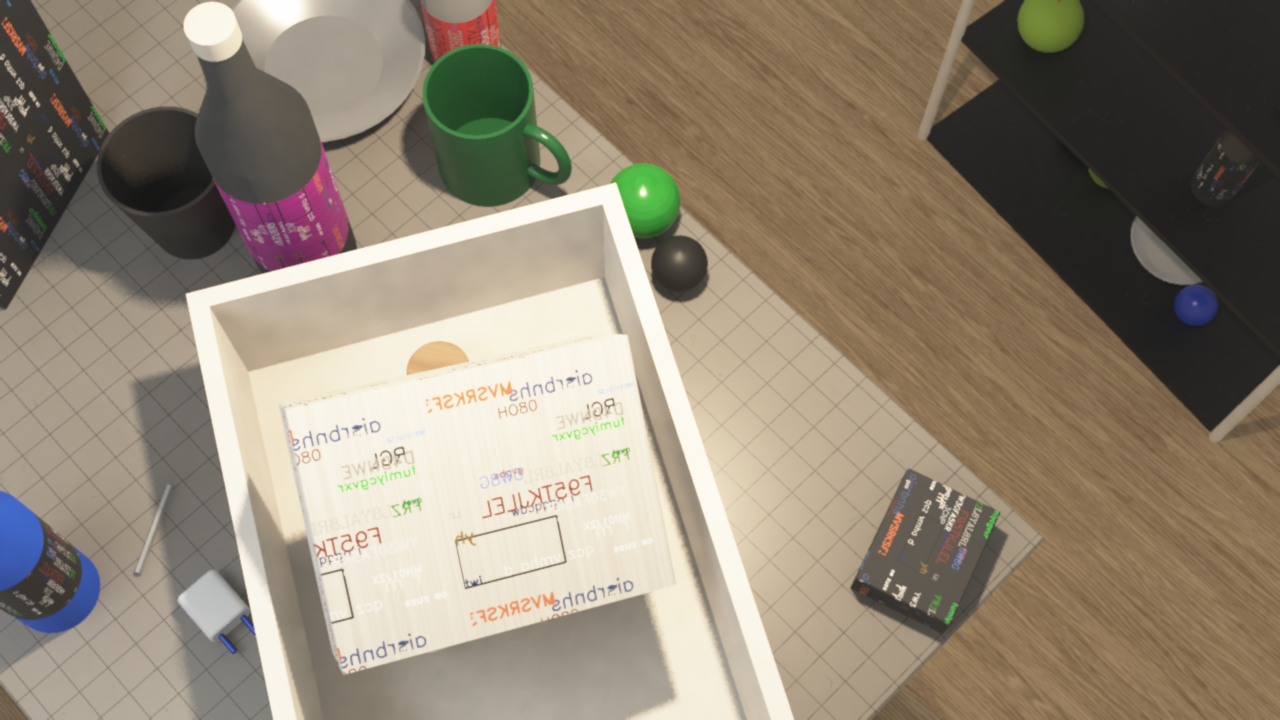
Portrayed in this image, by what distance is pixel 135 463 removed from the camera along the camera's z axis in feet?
3.67

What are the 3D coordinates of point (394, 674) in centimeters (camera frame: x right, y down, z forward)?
(-16.8, 21.5, 105.9)

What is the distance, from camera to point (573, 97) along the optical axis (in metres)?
2.31

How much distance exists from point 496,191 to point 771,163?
114.4 centimetres

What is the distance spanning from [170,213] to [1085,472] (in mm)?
1393

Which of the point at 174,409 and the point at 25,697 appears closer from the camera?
the point at 25,697

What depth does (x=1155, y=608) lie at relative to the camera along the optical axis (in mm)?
2022

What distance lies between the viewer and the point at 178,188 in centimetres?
119.6

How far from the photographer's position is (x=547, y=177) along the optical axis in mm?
1177

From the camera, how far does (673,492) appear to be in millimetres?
1111

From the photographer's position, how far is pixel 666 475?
111.6 cm

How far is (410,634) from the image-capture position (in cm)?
92.7

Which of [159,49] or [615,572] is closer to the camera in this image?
[615,572]

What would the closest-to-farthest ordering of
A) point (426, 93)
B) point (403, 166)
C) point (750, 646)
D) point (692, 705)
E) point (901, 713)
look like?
point (750, 646), point (692, 705), point (426, 93), point (403, 166), point (901, 713)

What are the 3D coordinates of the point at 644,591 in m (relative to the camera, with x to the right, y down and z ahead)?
(0.003, 0.145, 0.969)

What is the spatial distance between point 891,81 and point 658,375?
1423 millimetres

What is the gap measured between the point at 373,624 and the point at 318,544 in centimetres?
5.9

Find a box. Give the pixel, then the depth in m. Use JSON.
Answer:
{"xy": [477, 498], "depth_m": 0.936}

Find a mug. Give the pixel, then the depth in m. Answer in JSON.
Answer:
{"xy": [484, 106], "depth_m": 1.211}
